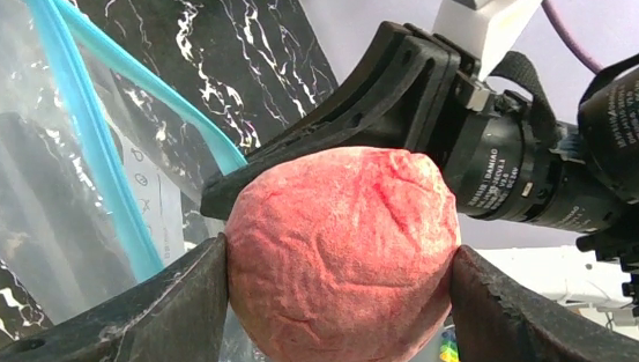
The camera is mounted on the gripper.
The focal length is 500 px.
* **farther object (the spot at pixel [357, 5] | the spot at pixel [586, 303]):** The spot at pixel [357, 5]
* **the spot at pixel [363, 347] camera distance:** 5.0 inches
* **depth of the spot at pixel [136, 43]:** 18.6 inches
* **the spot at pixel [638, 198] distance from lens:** 8.4 inches
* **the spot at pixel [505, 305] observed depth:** 3.6 inches
